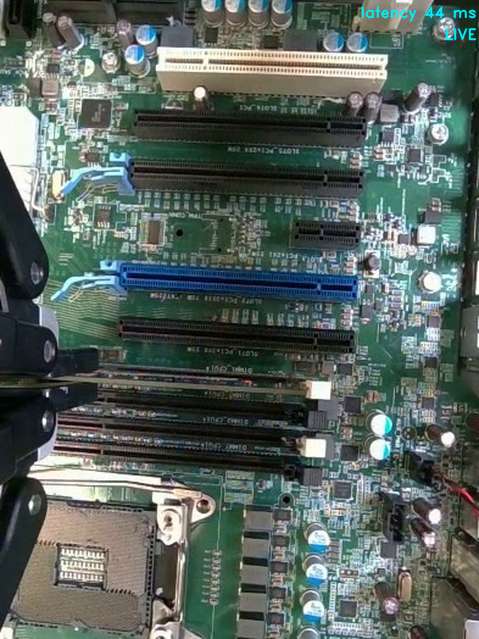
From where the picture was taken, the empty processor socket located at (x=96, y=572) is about 184 mm away.
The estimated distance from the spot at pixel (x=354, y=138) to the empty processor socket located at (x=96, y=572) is 197 mm.
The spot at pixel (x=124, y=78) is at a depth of 197 mm.
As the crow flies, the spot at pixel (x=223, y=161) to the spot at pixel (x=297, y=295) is 62 mm.
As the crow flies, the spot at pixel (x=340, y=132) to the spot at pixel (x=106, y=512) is 173 mm.
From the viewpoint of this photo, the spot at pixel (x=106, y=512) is 185 mm away.
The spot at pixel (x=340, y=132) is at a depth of 185 mm.
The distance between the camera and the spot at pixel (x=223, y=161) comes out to 195 mm.
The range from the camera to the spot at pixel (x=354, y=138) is 185 mm.
